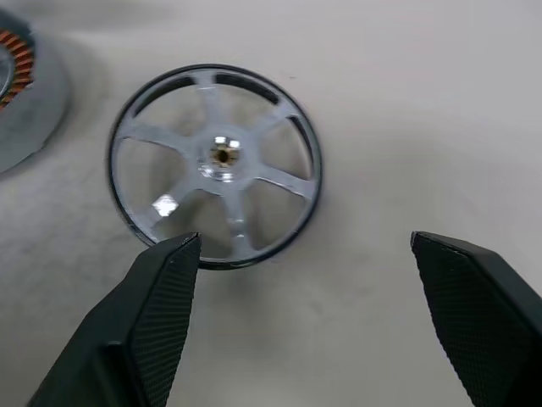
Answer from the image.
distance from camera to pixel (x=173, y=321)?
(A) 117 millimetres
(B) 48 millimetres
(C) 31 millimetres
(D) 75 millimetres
(D)
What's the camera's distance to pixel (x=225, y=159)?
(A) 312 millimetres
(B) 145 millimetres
(B)
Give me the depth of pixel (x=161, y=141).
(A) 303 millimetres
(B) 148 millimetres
(B)
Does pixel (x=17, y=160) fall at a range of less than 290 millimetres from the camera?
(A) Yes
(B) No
(A)
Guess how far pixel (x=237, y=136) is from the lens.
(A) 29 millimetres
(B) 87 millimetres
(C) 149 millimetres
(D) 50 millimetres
(C)
